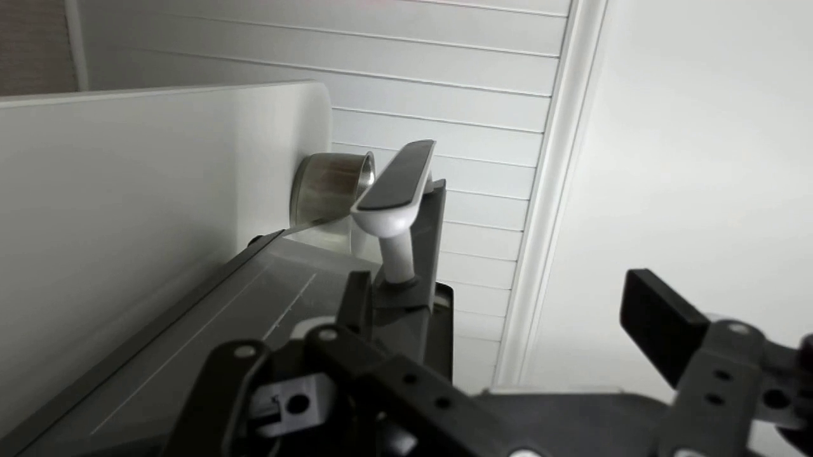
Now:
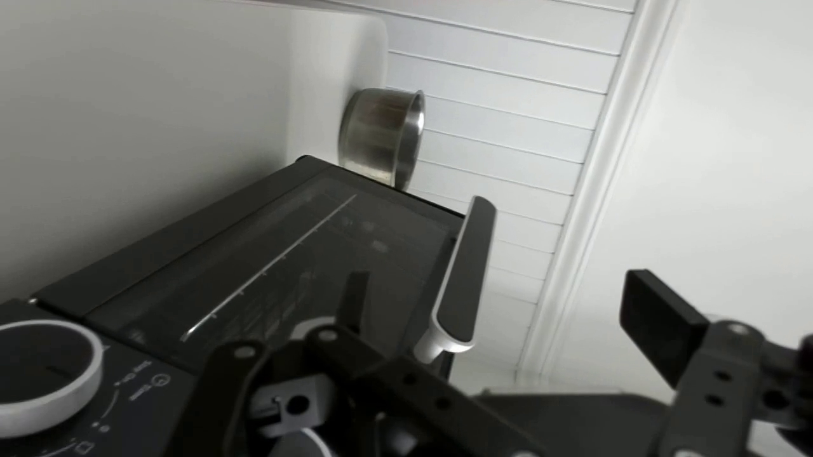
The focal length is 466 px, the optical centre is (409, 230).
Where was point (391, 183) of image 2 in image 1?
[348, 245]
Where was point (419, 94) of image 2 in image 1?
[369, 155]
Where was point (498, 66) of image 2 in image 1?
[438, 115]
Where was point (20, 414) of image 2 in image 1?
out of view
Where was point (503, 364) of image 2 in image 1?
hidden
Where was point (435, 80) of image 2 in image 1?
[377, 132]
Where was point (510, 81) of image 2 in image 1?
[452, 127]
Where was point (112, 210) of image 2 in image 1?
[42, 340]
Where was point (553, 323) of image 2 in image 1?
[519, 359]
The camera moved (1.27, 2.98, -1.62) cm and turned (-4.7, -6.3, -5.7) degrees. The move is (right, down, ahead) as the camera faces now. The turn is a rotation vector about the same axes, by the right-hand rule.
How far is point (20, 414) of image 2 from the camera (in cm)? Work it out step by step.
Same point in image 1: out of view, so can't triangulate
Depth by eye: about 14.8 cm
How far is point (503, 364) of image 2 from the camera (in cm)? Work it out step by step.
Same point in image 1: hidden, so can't triangulate
Depth by eye: about 145.1 cm
